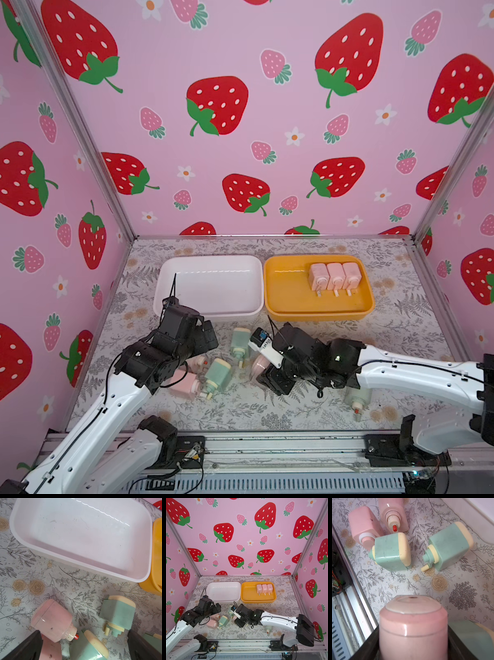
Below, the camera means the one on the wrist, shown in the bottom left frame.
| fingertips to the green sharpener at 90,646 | right 8 millimeters, down 91 millimeters, forward 38 millimeters |
